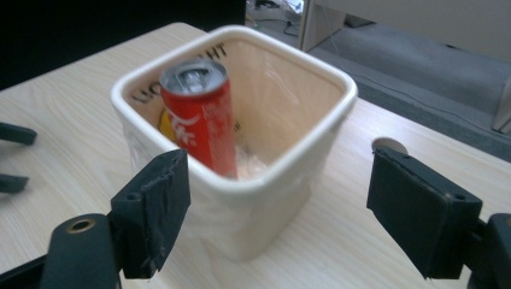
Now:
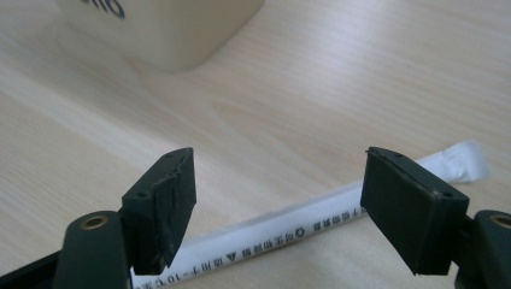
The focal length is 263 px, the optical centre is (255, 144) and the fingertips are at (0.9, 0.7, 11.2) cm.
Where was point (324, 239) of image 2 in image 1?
out of view
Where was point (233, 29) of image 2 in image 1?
[285, 224]
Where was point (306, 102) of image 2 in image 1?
out of view
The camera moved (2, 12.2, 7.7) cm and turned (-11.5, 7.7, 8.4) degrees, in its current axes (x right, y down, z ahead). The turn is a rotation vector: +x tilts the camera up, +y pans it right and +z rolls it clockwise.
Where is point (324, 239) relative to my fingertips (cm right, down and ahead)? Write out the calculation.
Same point in image 1: out of view, so can't triangulate
Depth ≈ 14.4 cm
Right of the camera = (x - centre x) × depth / focal length = (324 - 255) × 14.4 / 263 = 3.8 cm
Down from the camera = (y - centre y) × depth / focal length = (239 - 144) × 14.4 / 263 = 5.2 cm
From the fingertips = (right, down, depth) - fingertips = (3.8, 5.2, 14.4) - (0.9, 0.7, 11.2) = (2.9, 4.5, 3.2) cm
Between the fingers? no
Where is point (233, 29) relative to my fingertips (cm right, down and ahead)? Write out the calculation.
Same point in image 1: (285, 224)
Lens distortion: small
With the camera's turn undone = (285, 224) rotated by (11.5, -7.7, -8.4) degrees = (256, 166)
Parallax in y = 166 - 29 = 137 px
Pixels from centre = 166 - 144 = 22 px
Depth = (focal length × move down - pixels from centre × move ahead) / parallax = (263 × 12.2 - 22 × 7.7) / 137 = (3208.6 - 169.4) / 137 = 3039.2 / 137 = 22.2 cm
Right of the camera = (x - centre x) × depth / focal length = (233 - 255) × 22.2 / 263 = -1.9 cm
Down from the camera = (y - centre y) × depth / focal length = (29 - 144) × 22.2 / 263 = -9.7 cm
From the fingertips = (right, down, depth) - fingertips = (-1.9, -9.7, 22.2) - (0.9, 0.7, 11.2) = (-2.8, -10.4, 11.0) cm
Between the fingers? no
